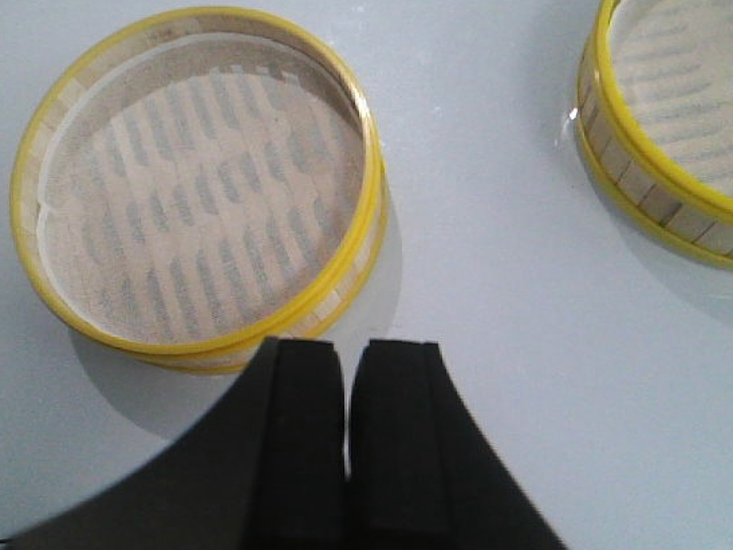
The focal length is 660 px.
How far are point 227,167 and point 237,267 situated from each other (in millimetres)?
68

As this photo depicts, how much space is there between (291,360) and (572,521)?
0.306 meters

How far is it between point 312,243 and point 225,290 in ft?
0.196

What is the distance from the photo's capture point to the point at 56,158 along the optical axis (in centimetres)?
41.8

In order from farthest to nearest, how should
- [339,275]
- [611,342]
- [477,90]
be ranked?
[477,90]
[611,342]
[339,275]

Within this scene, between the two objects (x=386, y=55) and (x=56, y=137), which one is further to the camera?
(x=386, y=55)

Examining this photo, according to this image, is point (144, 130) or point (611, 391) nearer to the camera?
point (611, 391)

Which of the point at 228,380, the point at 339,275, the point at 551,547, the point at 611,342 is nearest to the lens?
the point at 551,547

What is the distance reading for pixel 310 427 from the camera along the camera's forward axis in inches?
3.57

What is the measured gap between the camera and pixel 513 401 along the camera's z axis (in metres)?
0.382

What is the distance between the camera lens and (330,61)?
385 mm

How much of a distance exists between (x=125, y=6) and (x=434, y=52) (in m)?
0.241

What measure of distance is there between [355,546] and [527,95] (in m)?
0.402

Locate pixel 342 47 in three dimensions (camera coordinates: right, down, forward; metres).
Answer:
(-0.017, -0.162, 0.461)

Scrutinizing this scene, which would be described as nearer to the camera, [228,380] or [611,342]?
[611,342]

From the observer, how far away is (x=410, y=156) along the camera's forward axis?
1.418 ft

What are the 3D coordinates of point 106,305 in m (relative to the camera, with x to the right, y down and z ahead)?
(-0.158, 0.018, 0.399)

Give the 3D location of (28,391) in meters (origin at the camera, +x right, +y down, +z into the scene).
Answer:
(-0.213, 0.073, 0.417)

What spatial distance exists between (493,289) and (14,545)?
1.167ft

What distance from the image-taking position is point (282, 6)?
477 millimetres

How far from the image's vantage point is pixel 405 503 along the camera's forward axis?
78 mm

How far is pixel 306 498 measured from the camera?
77 mm

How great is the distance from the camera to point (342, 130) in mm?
410
